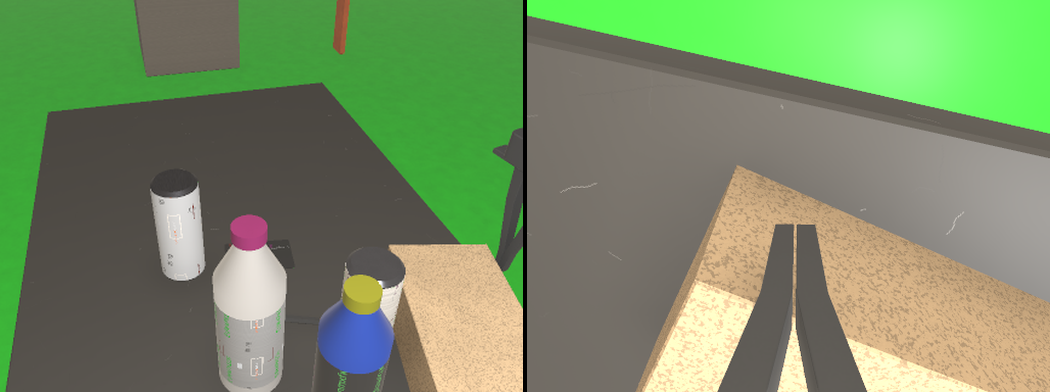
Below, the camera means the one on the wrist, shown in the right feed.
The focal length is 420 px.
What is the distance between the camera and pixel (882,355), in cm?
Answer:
11.6 cm
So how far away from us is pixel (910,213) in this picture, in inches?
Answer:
6.8 in
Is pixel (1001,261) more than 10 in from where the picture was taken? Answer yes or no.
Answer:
no
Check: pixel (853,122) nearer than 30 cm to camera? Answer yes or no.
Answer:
yes
